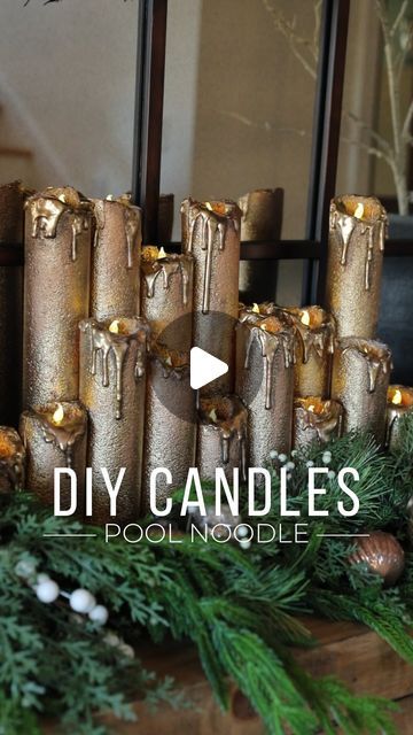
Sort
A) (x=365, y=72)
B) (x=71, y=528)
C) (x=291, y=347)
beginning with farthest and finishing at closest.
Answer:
(x=365, y=72)
(x=291, y=347)
(x=71, y=528)

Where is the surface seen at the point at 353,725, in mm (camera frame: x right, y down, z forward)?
(105, 256, 758)

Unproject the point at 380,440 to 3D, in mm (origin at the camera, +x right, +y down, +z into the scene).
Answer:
(181, 76, 1106)

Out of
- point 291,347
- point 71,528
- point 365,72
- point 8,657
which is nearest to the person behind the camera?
point 8,657

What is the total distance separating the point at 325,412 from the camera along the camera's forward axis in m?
1.07

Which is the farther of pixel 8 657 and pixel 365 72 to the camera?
pixel 365 72

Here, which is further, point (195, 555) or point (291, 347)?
point (291, 347)

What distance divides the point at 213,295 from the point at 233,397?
103 millimetres

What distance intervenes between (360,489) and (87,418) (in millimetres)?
264

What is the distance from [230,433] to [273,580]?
0.18 meters

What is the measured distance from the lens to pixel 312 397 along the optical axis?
42.3 inches

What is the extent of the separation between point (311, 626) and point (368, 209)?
0.43 metres

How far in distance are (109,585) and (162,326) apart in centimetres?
27

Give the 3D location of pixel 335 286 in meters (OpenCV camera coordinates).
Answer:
(0.13, -0.08, 1.09)

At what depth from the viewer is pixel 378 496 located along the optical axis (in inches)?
39.6

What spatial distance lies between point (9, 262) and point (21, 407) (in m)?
0.14

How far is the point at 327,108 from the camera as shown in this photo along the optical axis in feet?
3.77

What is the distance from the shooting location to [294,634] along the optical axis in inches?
32.2

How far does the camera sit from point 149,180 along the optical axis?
1010 millimetres

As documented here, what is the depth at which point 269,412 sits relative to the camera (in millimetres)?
1018

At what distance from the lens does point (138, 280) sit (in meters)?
0.95

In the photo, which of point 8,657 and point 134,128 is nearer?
point 8,657

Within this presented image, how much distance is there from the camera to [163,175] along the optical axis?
104 cm
